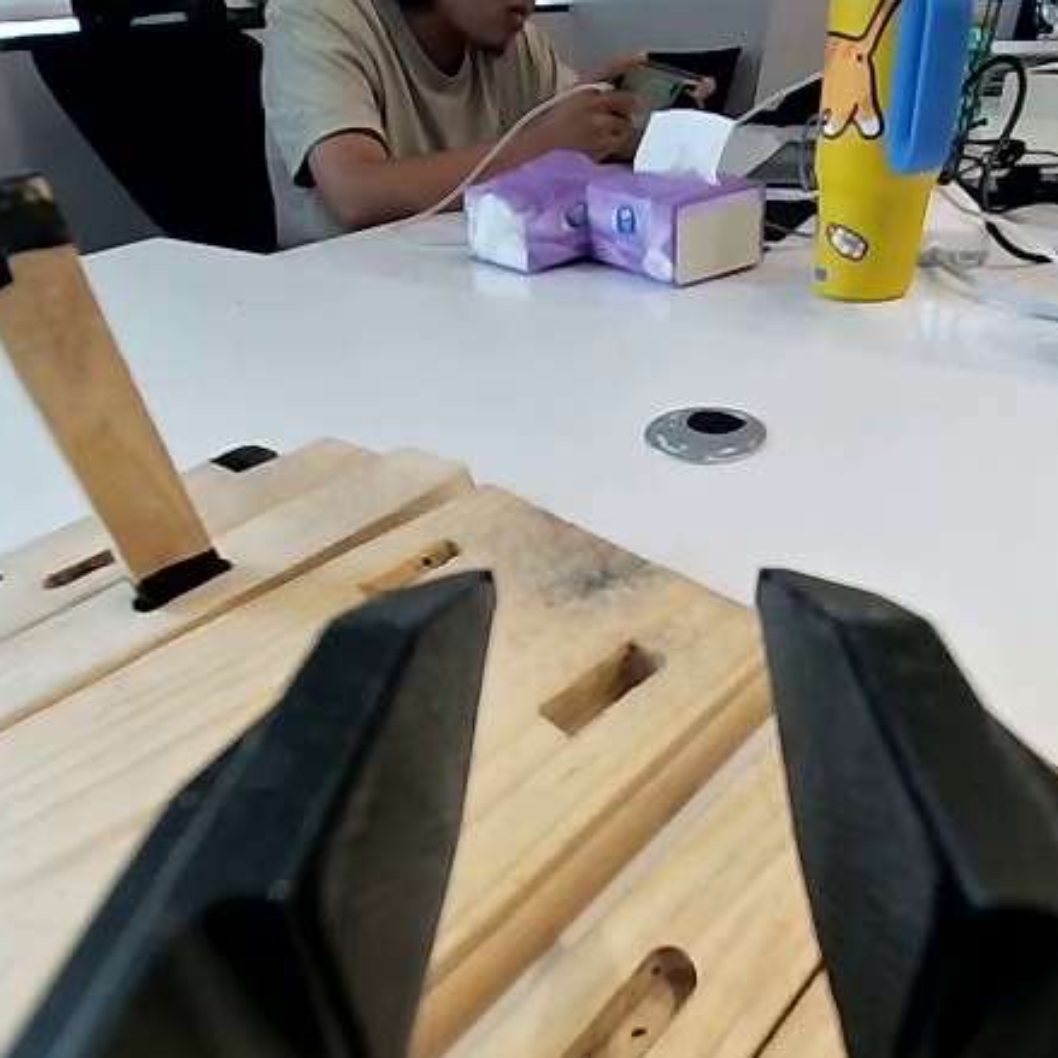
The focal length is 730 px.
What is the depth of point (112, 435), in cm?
20.3
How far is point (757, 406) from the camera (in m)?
0.378
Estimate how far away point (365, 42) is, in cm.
90.0
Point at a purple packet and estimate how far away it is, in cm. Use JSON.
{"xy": [526, 213], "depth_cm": 60.9}
